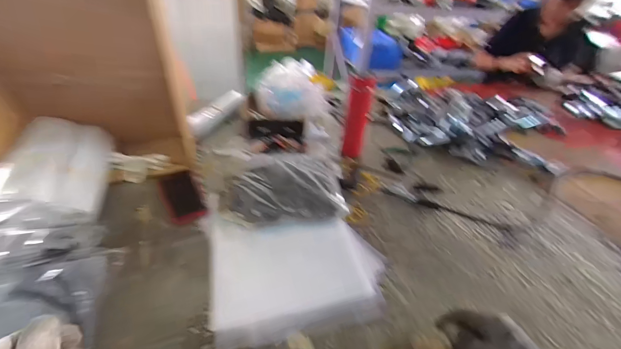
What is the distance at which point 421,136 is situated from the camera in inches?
36.68

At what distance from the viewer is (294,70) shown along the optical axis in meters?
0.895

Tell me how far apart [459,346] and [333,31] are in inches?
103.56

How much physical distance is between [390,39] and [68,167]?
2.453 meters

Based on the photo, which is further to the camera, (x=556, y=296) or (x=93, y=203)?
(x=93, y=203)

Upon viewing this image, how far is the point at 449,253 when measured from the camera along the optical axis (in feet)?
1.827

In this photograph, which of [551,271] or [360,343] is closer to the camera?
[360,343]

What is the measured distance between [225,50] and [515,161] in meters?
1.445

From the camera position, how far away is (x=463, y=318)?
0.354 meters

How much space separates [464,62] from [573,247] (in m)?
2.319

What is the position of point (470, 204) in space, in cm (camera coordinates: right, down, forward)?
(39.8, 7.4, 69.8)

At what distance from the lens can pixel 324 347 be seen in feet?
1.328

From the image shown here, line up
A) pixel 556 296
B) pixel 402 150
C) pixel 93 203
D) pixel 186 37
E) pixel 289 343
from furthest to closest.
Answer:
pixel 186 37
pixel 402 150
pixel 93 203
pixel 556 296
pixel 289 343

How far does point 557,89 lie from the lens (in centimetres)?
165.3

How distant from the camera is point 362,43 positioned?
6.965 feet

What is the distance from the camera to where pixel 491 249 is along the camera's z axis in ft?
1.873

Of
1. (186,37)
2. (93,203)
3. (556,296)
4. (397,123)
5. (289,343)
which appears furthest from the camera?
(186,37)

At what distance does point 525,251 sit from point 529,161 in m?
0.393

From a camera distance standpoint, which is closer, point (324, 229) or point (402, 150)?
point (324, 229)

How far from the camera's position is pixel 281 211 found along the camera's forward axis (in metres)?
0.557

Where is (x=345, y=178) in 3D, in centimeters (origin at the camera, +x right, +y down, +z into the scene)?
(9.1, 1.0, 72.8)

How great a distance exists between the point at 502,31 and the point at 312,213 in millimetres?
1876

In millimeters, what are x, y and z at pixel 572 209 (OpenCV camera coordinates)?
(655, 88, 703)
